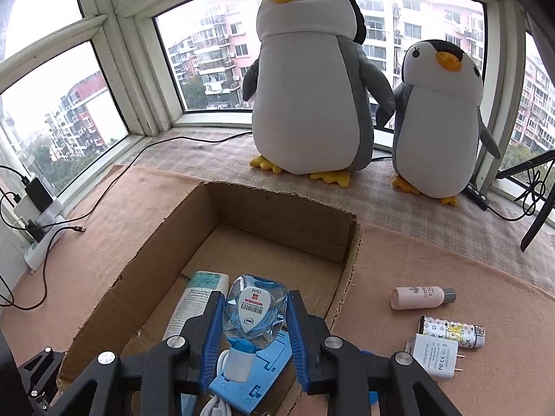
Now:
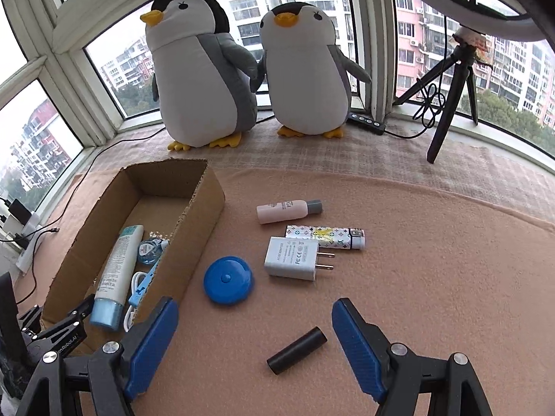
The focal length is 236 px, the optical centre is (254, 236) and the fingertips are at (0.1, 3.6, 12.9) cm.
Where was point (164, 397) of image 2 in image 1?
out of view
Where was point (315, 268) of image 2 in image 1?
[453, 374]
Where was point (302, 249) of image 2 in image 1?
[445, 352]
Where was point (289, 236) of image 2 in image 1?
[428, 331]
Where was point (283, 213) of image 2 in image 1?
[422, 301]
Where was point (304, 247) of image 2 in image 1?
[447, 350]
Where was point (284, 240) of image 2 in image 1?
[429, 339]
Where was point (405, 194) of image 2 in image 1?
[508, 287]
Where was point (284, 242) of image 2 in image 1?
[429, 343]
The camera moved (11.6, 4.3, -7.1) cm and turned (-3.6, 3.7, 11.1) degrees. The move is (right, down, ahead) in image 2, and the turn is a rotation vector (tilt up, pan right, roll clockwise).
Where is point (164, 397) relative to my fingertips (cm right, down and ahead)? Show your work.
Same point in image 1: out of view, so can't triangulate
Depth by eye ≈ 18.1 cm
Right of the camera ≈ -8.9 cm
Down from the camera ≈ 15.9 cm
Offset = (right, down, depth) - fingertips = (-8.9, 15.9, 18.1) - (0.1, 3.6, 12.9) = (-9.0, 12.3, 5.2) cm
Is that point where the fingertips would close? no
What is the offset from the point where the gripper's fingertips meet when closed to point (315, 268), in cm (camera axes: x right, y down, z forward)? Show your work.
Same point in image 1: (453, 374)
Lens distortion: too large to triangulate
Depth by eye ≈ 20.7 cm
Right of the camera ≈ 5.5 cm
Down from the camera ≈ 2.9 cm
Offset = (right, down, depth) - fingertips = (5.5, 2.9, 20.7) - (0.1, 3.6, 12.9) = (5.4, -0.7, 7.8) cm
Is that point where the fingertips would close? no
